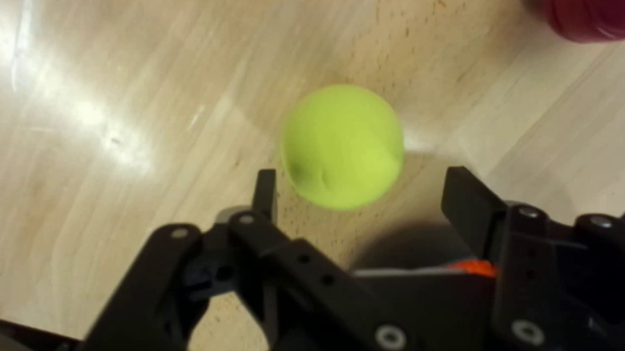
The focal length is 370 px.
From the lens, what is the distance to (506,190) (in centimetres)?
25.2

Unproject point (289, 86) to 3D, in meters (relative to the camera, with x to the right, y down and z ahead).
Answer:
(-0.013, -0.048, 0.197)

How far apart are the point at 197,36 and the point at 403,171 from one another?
142mm

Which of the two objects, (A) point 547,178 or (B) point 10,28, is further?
(A) point 547,178

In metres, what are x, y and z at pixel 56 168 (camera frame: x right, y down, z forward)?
(-0.140, -0.004, 0.201)

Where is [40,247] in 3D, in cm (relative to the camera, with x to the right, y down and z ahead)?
(-16.5, 4.4, 22.3)

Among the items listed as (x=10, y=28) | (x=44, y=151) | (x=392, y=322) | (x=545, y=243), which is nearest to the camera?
(x=392, y=322)

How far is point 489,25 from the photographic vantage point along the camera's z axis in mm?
197

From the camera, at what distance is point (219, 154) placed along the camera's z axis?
210 mm

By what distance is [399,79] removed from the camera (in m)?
0.20

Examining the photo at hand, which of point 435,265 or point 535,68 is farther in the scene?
point 435,265

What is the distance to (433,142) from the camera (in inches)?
8.89

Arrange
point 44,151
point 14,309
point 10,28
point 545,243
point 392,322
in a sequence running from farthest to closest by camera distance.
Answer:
point 14,309
point 44,151
point 10,28
point 545,243
point 392,322

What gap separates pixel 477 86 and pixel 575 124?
7.7 cm

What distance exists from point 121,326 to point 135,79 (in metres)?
0.14

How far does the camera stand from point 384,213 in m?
0.25

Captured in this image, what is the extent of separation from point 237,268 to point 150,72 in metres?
0.12

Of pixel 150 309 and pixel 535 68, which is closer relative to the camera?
pixel 150 309

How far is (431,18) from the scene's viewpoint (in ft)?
0.63

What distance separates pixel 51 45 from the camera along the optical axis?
17.3 cm

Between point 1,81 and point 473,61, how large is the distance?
241mm

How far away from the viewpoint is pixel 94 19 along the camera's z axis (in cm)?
17.1

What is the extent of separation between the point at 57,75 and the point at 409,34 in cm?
17.7
